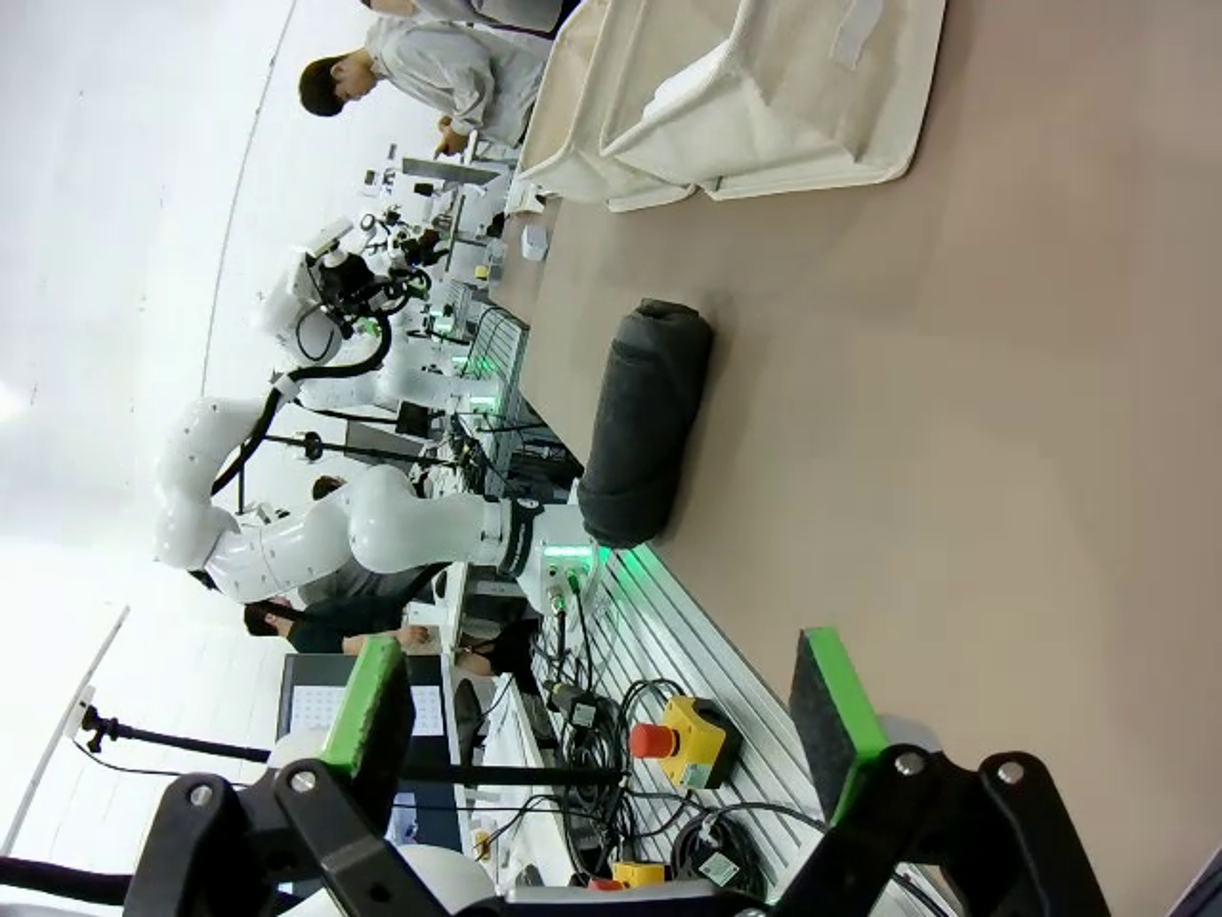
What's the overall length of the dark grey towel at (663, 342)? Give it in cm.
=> 20.7 cm.
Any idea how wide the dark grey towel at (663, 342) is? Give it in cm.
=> 7.4 cm.
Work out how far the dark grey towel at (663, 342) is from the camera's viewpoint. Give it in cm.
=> 53.1 cm.
